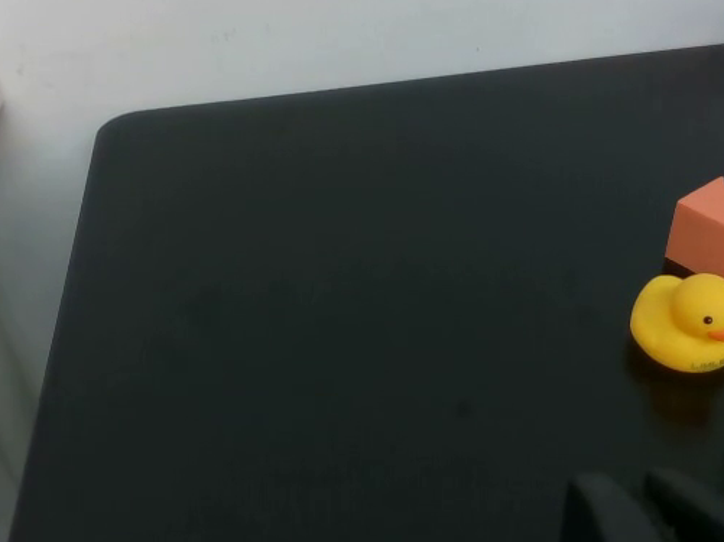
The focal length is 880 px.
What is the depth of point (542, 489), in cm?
37.1
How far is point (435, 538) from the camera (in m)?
0.357
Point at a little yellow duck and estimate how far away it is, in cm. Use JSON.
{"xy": [690, 323], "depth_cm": 40.6}
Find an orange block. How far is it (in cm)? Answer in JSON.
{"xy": [713, 230], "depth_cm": 45.1}
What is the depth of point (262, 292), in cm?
48.7
